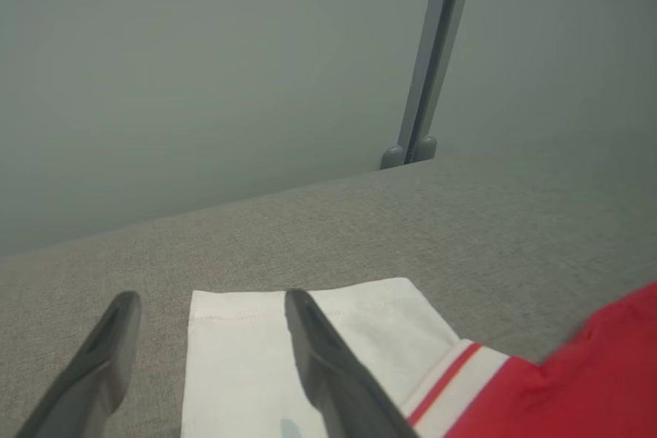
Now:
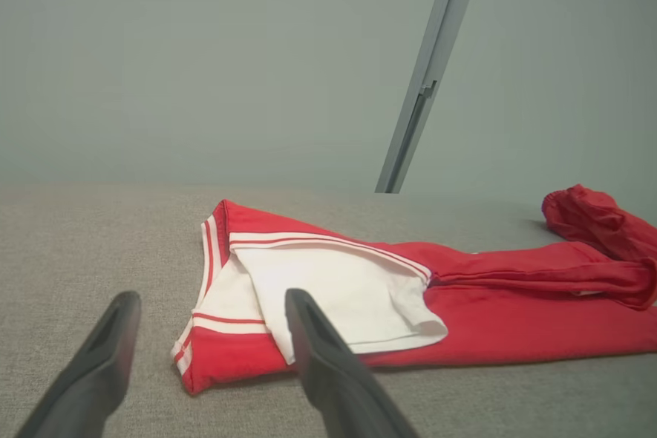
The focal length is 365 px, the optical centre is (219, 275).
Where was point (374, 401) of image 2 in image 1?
on the gripper
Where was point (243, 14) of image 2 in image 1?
out of view
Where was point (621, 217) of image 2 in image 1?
out of view
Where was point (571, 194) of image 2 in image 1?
out of view
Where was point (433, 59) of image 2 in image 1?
out of view
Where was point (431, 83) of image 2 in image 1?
out of view
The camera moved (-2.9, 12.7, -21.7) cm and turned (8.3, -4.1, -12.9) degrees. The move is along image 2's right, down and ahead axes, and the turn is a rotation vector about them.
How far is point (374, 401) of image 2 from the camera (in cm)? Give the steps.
Same point in image 1: it moves with the camera, so can't triangulate
Depth ≈ 6.9 cm
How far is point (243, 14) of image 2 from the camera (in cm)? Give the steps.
Same point in image 1: out of view, so can't triangulate
Depth ≈ 63.5 cm
